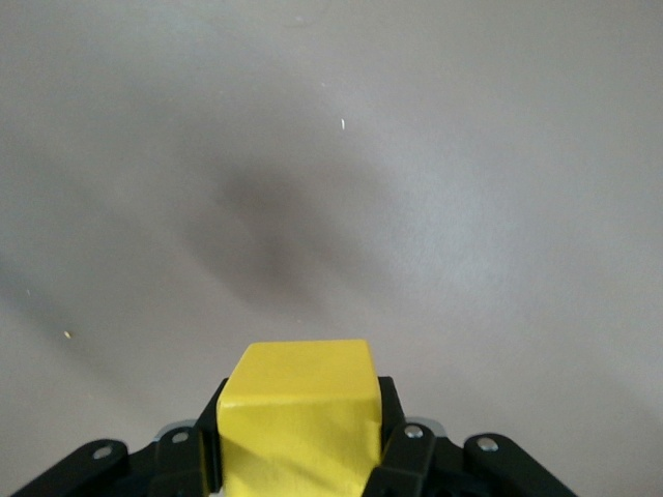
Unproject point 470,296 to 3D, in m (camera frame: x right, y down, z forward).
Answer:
(0.102, 0.035, 0.298)

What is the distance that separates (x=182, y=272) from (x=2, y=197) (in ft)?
0.492

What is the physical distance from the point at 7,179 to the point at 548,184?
400 mm

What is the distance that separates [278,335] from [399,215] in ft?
0.428

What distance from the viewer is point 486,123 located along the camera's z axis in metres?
0.277

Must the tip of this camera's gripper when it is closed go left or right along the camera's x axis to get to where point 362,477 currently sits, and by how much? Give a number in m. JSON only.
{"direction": "right", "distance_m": 0.019}

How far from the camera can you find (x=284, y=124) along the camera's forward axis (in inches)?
11.20

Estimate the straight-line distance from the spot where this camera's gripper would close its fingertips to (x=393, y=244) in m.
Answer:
0.155

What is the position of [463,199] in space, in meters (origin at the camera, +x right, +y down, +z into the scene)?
(0.093, -0.036, 0.286)

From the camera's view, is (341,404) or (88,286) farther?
(88,286)

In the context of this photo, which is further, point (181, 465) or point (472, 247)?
point (472, 247)

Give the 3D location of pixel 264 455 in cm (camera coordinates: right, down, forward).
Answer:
(-2.1, 6.1, 11.9)

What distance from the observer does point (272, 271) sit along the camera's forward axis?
0.303 meters

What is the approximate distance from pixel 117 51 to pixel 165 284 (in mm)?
172

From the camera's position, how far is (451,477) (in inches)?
4.03

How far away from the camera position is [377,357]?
31.0 cm

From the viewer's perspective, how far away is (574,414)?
0.308 metres

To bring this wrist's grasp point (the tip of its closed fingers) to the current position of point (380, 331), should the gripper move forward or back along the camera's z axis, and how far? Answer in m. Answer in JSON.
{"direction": "forward", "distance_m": 0.142}

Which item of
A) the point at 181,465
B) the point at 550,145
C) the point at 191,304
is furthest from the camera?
the point at 191,304

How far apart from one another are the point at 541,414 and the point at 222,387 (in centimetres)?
27.0

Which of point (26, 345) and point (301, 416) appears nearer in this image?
point (301, 416)

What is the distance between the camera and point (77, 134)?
0.293m

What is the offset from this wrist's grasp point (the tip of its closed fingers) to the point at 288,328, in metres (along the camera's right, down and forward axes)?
(-0.024, 0.001, 0.146)

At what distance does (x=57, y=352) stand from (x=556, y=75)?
1.412 feet

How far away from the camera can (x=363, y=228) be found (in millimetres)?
294

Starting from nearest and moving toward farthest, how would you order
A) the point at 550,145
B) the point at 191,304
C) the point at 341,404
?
the point at 341,404 < the point at 550,145 < the point at 191,304

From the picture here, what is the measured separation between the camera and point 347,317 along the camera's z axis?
0.306m
